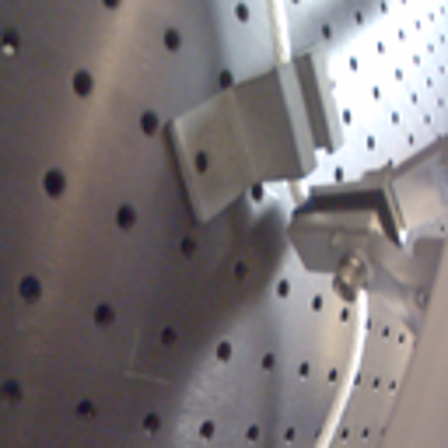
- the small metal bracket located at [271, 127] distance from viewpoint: 12.6 cm.
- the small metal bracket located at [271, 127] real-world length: 5.6 cm.
